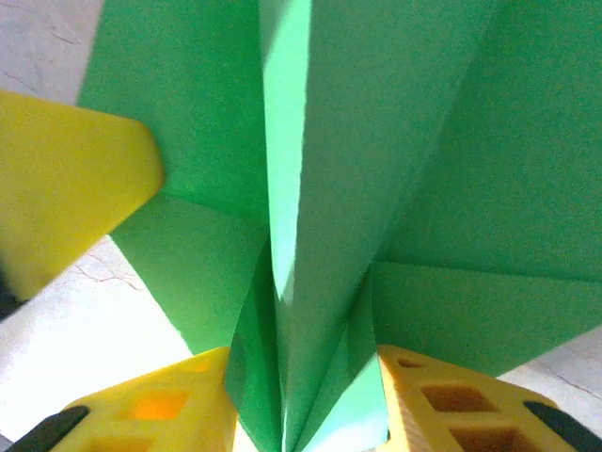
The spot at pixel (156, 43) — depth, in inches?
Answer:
3.0
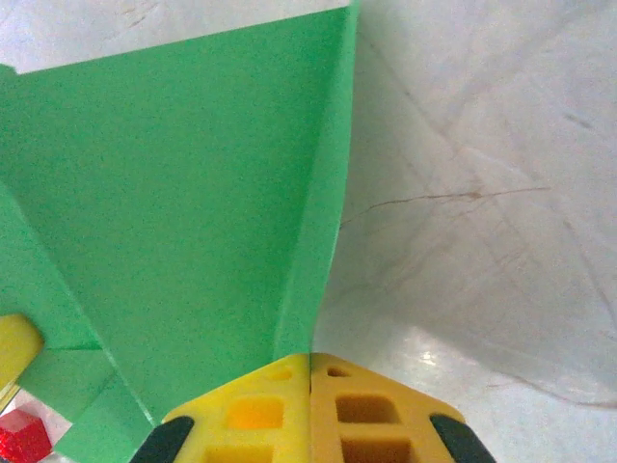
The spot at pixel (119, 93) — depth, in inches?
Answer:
3.6
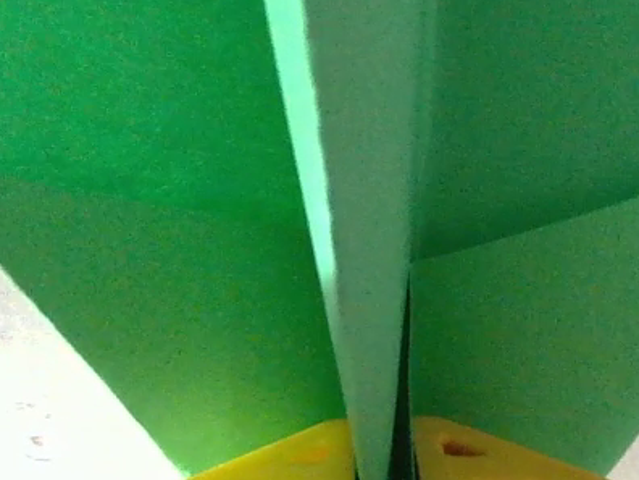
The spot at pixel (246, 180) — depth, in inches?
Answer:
3.5
